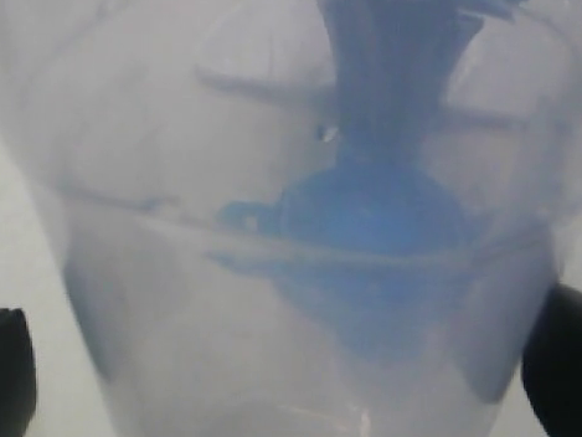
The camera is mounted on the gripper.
Depth estimate for the spot at pixel (495,422), please. Measure in cm.
=> 18.1 centimeters
From the camera, how far is the spot at pixel (62,332)? Measure in cm.
=> 20.1 centimeters
The spot at pixel (36,226) and the spot at pixel (56,334): which is further from the camera?
=> the spot at pixel (36,226)
How far is the spot at pixel (60,328) from the spot at pixel (14,279)? Measure in cm.
=> 3.1 centimeters
The spot at pixel (36,226) and the spot at pixel (62,332): distance? Measure in cm.
=> 5.8 centimeters
Give the 3D distance separating the spot at pixel (73,361) and the spot at pixel (495,422). Measure in cm.
=> 12.8 centimeters
Distance of the spot at pixel (60,328) from the lens? Measure in cm.
=> 20.2 centimeters
